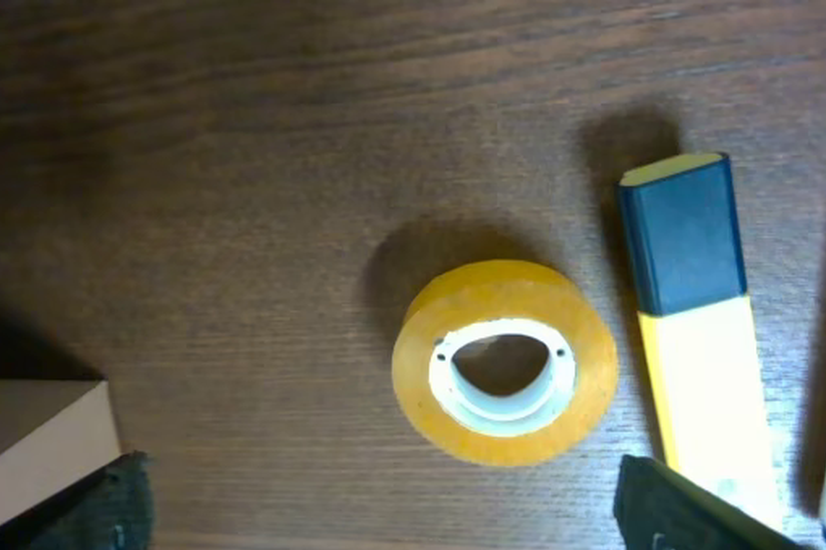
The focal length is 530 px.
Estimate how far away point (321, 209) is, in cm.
14.6
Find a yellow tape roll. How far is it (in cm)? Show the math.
Pixel: (496, 298)
Endpoints: (392, 363), (616, 363)
Span in the image = 616 - 392 = 224 px
Real span ≈ 5.6 cm
Distance = focal length × real span / span in the image = 530 × 5.6 / 224 = 13.2 cm
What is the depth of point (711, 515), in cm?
7.0
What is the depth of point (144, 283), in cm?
16.0
